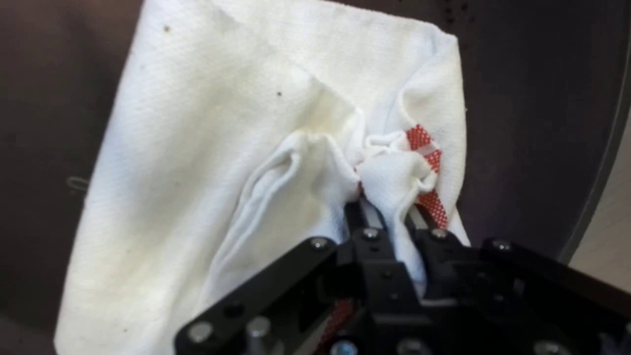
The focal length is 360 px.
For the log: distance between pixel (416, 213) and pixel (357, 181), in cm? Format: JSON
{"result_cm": 2.9}

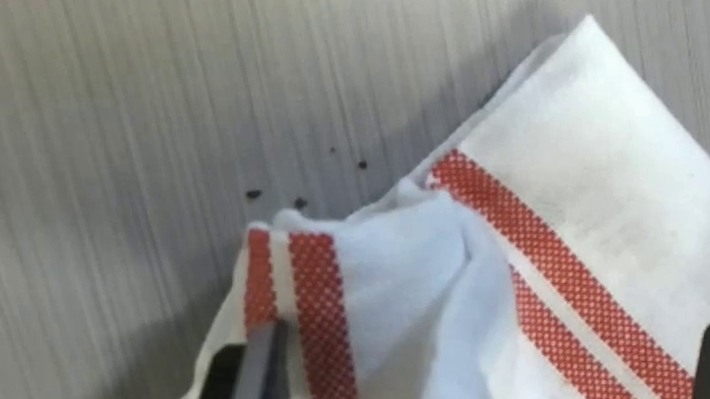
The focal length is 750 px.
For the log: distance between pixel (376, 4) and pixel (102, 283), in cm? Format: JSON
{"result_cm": 10.2}

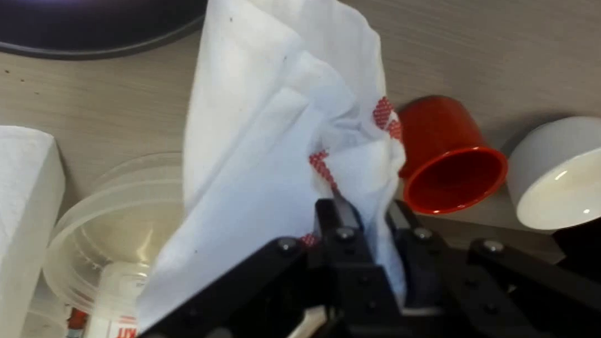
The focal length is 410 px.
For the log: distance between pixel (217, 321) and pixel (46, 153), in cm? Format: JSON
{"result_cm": 35.2}

